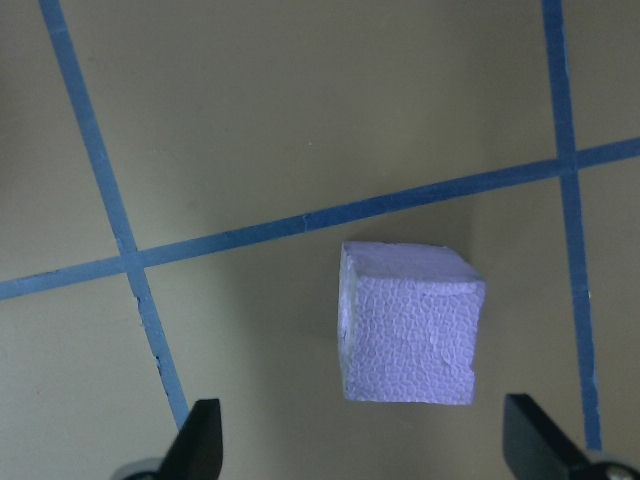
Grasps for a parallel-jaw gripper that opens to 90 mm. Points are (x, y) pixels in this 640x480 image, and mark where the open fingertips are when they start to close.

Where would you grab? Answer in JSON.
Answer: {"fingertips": [[318, 348], [489, 277]]}

